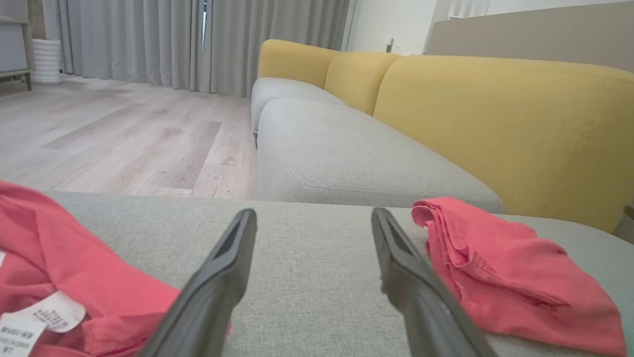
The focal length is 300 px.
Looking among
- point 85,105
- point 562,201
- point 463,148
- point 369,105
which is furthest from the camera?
point 85,105

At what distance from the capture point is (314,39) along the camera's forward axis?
134.68 inches

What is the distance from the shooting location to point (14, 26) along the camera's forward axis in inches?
74.92

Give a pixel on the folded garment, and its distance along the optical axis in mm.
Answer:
(504, 278), 235 mm

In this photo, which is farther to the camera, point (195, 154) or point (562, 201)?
point (195, 154)

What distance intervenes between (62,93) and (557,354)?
10.204 ft

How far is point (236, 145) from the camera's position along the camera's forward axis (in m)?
1.795

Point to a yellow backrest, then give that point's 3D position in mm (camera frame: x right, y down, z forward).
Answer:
(516, 114), at (526, -167, 780)

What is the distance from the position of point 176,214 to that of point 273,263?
0.143 m

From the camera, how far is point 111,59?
3073 mm

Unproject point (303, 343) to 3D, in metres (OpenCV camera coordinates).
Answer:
(-0.009, 0.113, 0.196)

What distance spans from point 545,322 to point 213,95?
341.3cm

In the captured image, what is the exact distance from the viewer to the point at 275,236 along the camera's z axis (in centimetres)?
31.6

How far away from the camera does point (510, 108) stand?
2.631ft

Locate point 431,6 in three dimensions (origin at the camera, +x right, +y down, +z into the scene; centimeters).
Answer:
(67.3, -100.9, 177.2)

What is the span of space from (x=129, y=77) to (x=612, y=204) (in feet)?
12.682

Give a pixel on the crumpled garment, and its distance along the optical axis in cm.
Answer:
(46,278), 16.9 cm

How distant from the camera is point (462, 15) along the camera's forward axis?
174.5cm

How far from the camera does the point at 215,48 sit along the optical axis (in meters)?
3.254

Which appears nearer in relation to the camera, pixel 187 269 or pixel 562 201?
pixel 187 269
